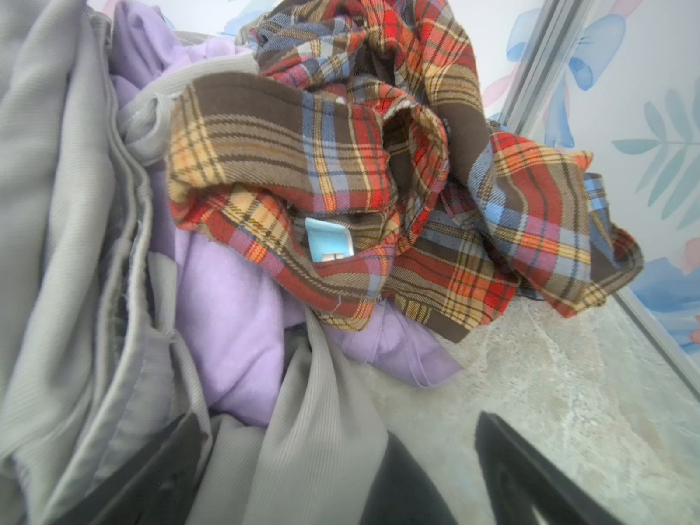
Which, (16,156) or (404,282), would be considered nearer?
(16,156)

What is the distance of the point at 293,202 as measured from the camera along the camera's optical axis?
0.370 ft

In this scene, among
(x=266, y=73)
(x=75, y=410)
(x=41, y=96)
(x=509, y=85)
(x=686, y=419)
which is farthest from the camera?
(x=509, y=85)

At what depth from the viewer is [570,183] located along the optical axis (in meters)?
0.153

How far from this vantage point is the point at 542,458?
0.071 meters

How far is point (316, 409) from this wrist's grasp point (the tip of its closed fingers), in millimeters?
10

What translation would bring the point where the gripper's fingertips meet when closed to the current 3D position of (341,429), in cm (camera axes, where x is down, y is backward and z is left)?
(0.4, -0.8, -0.2)

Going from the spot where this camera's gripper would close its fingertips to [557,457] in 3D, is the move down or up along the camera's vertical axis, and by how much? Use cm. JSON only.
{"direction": "down", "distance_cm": 4.7}

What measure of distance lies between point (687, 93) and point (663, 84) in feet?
0.075

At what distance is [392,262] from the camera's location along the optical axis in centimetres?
14.8

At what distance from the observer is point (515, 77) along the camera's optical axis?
0.400 metres

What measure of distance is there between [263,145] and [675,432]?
10.21 inches

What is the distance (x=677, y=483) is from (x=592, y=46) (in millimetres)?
380

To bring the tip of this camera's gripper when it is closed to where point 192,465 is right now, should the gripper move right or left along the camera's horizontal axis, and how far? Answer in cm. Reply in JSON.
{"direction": "left", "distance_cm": 3.6}

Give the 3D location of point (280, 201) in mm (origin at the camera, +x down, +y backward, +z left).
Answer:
(-22, -115, 28)

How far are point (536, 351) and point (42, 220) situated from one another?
0.827 feet

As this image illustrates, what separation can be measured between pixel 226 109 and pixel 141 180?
0.046 metres

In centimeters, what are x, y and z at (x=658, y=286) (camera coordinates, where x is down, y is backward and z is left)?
(2.0, -27.9, -27.8)

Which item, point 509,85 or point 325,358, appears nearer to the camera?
point 325,358

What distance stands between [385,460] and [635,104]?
0.378 m

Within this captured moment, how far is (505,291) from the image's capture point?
187mm

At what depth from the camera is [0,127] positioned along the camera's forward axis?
0.081m

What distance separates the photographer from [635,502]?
15.2 cm

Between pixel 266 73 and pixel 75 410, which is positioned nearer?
pixel 75 410

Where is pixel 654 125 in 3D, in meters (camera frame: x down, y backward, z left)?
(-0.115, -0.277, -0.273)

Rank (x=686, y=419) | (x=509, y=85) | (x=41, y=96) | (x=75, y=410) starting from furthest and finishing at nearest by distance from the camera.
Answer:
(x=509, y=85)
(x=686, y=419)
(x=41, y=96)
(x=75, y=410)

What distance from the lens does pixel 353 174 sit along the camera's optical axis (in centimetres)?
13.8
